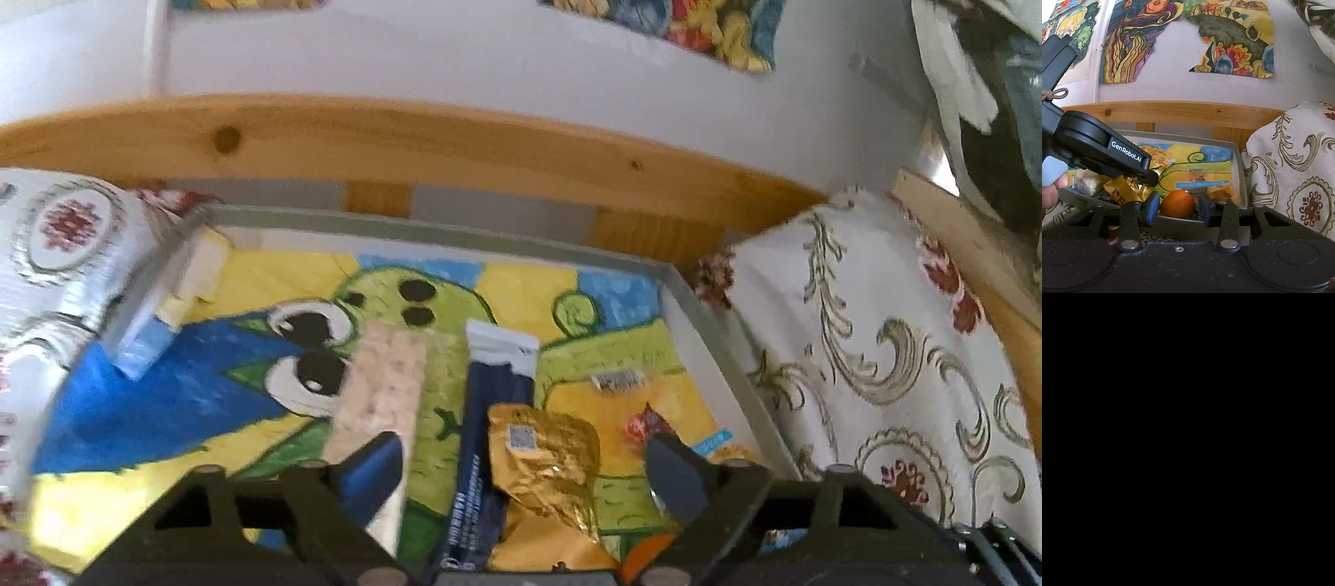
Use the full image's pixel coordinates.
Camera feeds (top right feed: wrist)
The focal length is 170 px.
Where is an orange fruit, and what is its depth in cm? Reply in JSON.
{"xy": [1176, 204], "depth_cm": 14.1}
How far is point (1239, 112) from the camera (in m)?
0.36
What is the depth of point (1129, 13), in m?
0.40
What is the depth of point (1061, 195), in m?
0.20
